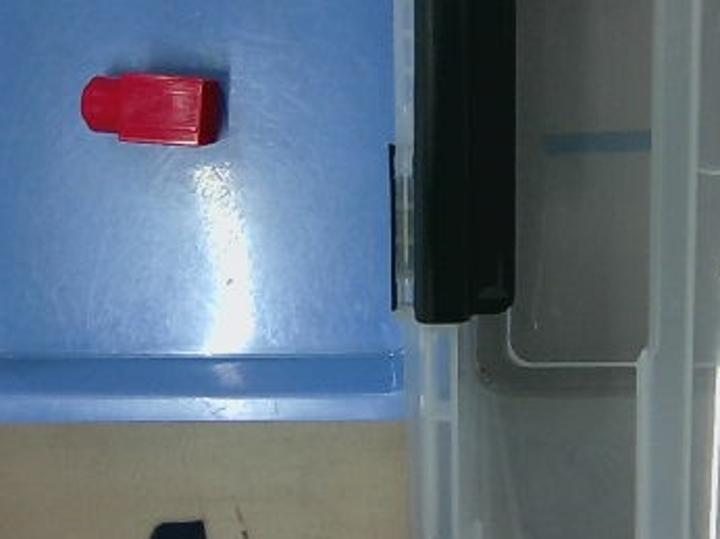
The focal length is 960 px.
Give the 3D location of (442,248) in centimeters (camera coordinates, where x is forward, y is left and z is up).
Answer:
(29.8, -2.5, 0.6)

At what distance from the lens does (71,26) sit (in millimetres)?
462

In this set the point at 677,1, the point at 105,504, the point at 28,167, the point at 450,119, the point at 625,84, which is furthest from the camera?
the point at 105,504

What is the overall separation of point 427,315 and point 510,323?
18.1 centimetres

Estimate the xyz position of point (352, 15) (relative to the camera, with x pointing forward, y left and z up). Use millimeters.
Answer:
(452, 4, 121)

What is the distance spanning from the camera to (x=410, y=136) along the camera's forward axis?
0.30 m

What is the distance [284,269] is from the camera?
18.81 inches

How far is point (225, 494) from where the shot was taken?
0.50 metres

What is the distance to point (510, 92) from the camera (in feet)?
0.98

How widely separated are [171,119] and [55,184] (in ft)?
0.25

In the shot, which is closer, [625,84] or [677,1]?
[677,1]

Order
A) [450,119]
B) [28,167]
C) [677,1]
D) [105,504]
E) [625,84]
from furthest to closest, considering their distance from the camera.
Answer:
[105,504] > [28,167] > [625,84] > [450,119] > [677,1]

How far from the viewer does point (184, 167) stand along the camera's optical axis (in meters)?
0.47

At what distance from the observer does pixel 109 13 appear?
46.0cm

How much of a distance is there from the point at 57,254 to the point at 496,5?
0.28m

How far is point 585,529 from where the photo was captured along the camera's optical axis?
1.212 feet

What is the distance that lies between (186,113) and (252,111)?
0.04 m

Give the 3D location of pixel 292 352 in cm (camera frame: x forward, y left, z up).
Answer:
(48.5, 3.3, -4.1)

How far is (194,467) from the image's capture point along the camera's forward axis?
19.70 inches

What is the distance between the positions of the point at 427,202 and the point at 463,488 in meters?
0.10

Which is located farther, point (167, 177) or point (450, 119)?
point (167, 177)

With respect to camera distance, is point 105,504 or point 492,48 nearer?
point 492,48

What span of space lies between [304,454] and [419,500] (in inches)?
7.18
